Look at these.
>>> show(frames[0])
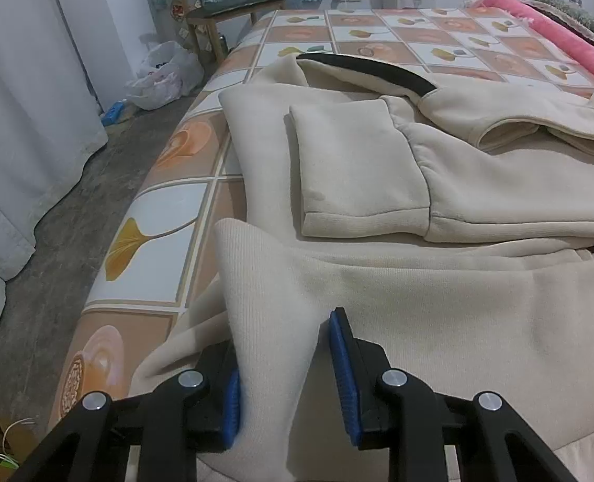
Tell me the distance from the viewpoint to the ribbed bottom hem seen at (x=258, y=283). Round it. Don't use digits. Ten centimetres.
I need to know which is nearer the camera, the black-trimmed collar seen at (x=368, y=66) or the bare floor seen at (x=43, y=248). The black-trimmed collar.
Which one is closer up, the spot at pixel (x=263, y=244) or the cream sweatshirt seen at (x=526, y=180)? The spot at pixel (x=263, y=244).
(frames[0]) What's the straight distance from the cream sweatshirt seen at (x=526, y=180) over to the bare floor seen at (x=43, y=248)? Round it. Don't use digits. One hundred thirty-one centimetres.
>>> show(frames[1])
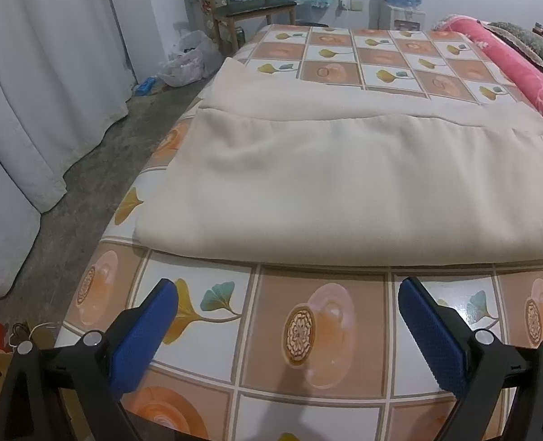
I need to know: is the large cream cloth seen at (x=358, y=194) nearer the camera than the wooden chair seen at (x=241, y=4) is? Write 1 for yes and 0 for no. 1
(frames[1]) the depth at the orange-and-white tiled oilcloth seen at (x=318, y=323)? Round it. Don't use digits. Eighteen centimetres.
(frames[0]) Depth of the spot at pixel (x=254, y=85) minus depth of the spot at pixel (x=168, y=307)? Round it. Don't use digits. Eight centimetres.
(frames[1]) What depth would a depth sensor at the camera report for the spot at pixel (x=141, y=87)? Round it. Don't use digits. One hundred fifty-one centimetres.
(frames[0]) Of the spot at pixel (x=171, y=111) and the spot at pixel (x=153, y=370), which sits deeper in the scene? The spot at pixel (x=171, y=111).
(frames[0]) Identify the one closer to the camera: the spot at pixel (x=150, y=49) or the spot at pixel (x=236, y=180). The spot at pixel (x=236, y=180).
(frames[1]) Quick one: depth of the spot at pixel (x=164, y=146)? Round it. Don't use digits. Thirty-one centimetres.
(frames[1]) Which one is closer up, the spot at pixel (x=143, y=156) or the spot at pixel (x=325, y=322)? The spot at pixel (x=325, y=322).
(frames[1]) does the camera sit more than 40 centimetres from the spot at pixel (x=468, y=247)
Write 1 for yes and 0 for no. 0
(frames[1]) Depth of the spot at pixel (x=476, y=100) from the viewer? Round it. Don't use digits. Thirty-two centimetres.
